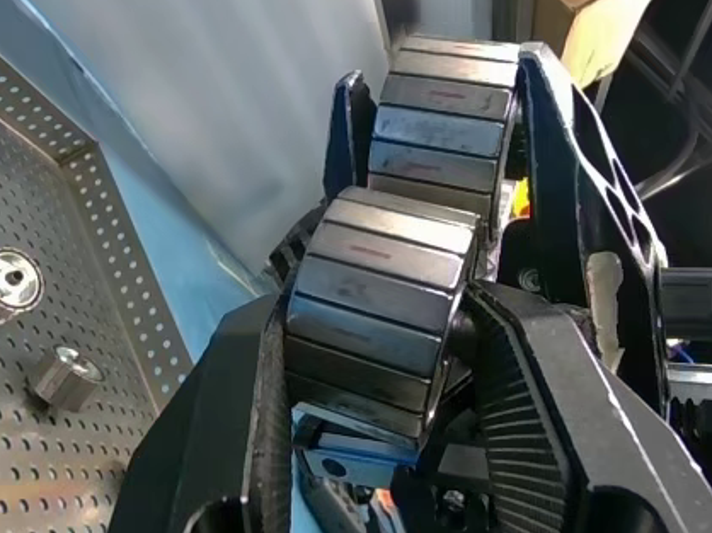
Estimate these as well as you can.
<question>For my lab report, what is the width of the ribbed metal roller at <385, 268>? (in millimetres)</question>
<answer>22 millimetres</answer>
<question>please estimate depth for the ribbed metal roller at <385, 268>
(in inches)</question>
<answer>3.7 inches</answer>
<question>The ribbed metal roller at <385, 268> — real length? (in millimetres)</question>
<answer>34 millimetres</answer>
